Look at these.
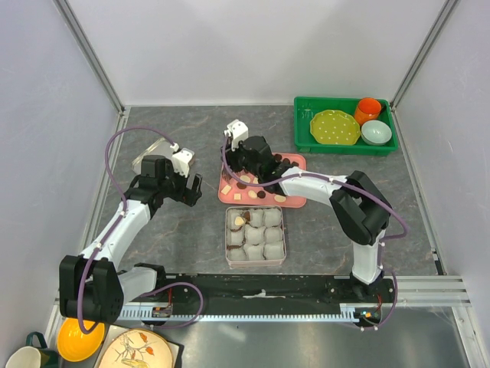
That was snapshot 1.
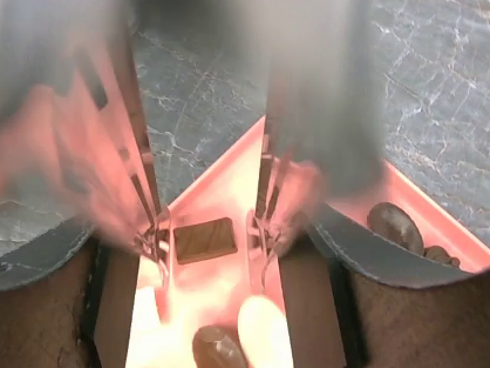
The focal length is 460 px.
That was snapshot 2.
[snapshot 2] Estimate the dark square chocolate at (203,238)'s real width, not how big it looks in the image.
0.8 in
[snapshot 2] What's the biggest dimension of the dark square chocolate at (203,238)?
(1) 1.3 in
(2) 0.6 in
1
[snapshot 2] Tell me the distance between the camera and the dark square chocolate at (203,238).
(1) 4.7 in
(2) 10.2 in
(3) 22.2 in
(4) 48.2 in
2
